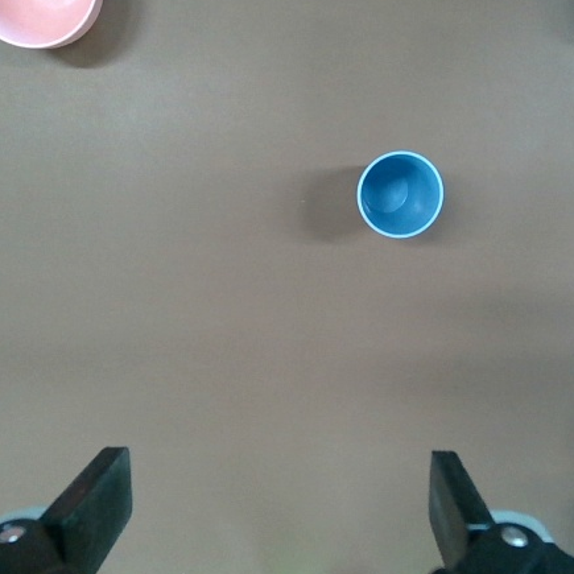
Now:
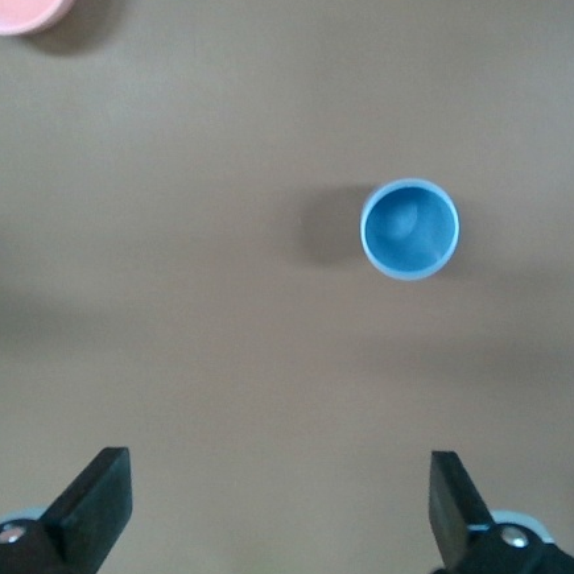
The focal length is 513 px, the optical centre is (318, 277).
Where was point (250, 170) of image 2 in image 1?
[256, 158]
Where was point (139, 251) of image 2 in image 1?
[160, 237]
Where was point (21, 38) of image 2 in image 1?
[51, 53]
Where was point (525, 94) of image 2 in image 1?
[496, 76]
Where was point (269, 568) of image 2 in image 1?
[292, 533]
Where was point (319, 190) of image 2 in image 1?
[319, 172]
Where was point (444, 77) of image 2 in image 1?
[423, 65]
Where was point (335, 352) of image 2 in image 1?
[342, 321]
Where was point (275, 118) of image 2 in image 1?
[276, 110]
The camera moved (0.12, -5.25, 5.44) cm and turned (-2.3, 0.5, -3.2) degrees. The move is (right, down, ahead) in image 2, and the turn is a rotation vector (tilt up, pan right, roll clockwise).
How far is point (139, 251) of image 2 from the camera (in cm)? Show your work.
Match in image 1: (160, 237)
Lens distortion: small
Corrected for the turn = (160, 237) rotated by (2.3, -0.5, 3.2) degrees = (157, 207)
Disparity in y = 207 - 251 = -44 px
Pixels from centre = 207 - 277 = -70 px
Depth = (focal length * move down - pixels from centre * move ahead) / disparity = (513 * (-5.25) - (-70) * 5.44) / (-44) = (-2693.25 - (-380.8)) / (-44) = -2312.45 / (-44) = 52.6 cm
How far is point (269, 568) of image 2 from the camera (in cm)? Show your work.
Match in image 1: (292, 533)
Lens distortion: small
Corrected for the turn = (292, 533) rotated by (2.3, -0.5, 3.2) degrees = (275, 506)
Disparity in y = 506 - 568 = -62 px
Pixels from centre = 506 - 277 = 229 px
Depth = (focal length * move down - pixels from centre * move ahead) / disparity = (513 * (-5.25) - 229 * 5.44) / (-62) = (-2693.25 - 1245.76) / (-62) = -3939.01 / (-62) = 63.5 cm
